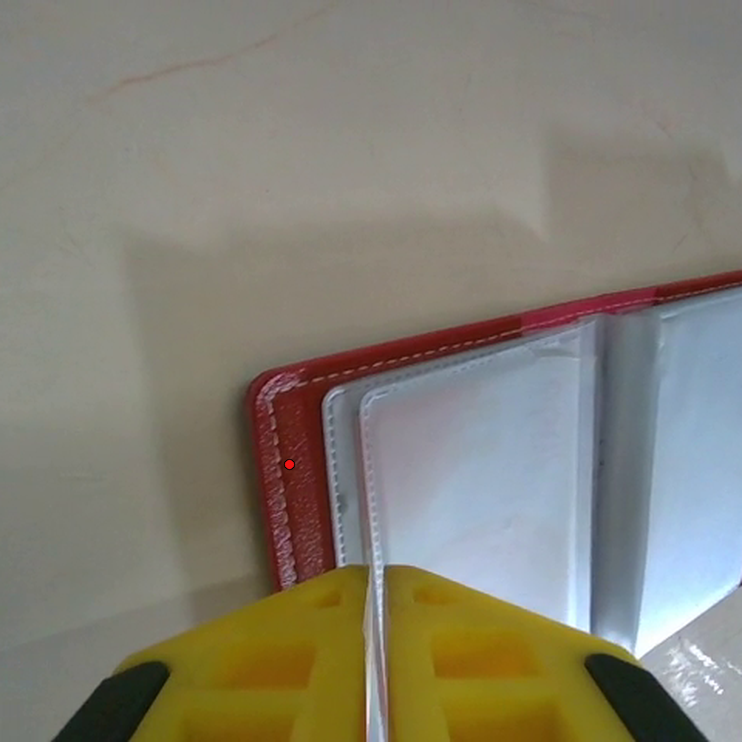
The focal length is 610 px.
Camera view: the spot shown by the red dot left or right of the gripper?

Left

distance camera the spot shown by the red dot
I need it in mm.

Around 104mm

